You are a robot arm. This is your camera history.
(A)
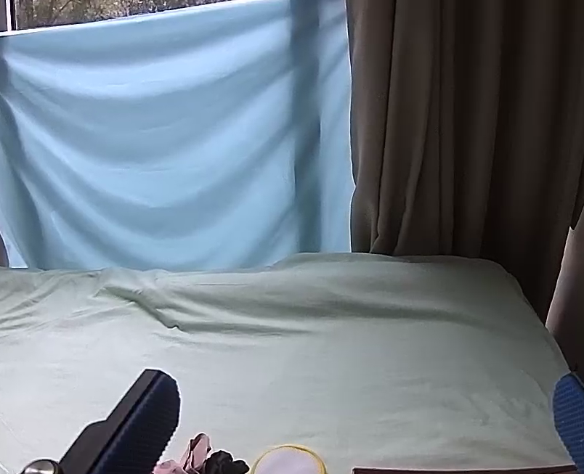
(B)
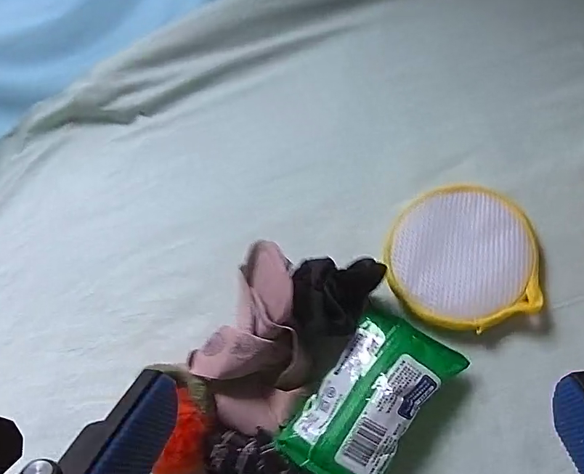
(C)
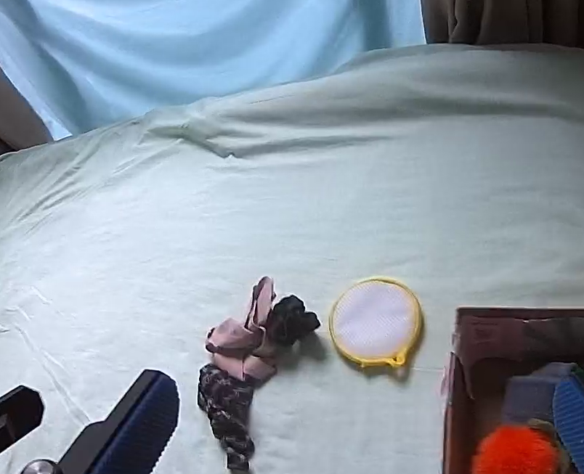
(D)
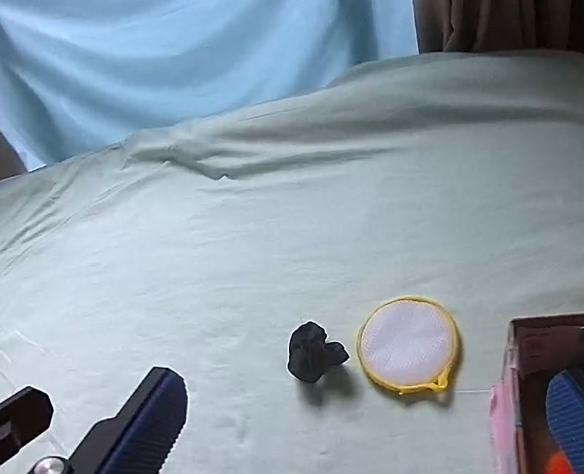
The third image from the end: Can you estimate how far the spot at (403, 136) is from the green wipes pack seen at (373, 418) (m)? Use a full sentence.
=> The spot at (403, 136) lies at a distance from the green wipes pack seen at (373, 418) of about 0.219m.
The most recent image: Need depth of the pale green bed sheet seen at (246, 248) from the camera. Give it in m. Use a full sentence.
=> The distance from the camera to the pale green bed sheet seen at (246, 248) is 0.571m.
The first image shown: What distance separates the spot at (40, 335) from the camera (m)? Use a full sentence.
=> The spot at (40, 335) is at a depth of 0.811m.
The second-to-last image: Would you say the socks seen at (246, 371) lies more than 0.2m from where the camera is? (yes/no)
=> Yes.
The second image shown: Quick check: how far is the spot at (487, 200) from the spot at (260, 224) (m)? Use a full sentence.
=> The estimated distance from the spot at (260, 224) to the spot at (487, 200) is 0.170m.
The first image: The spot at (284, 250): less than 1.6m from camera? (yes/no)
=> Yes.
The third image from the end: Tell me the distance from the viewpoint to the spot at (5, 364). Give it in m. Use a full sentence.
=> The spot at (5, 364) is at a depth of 0.374m.
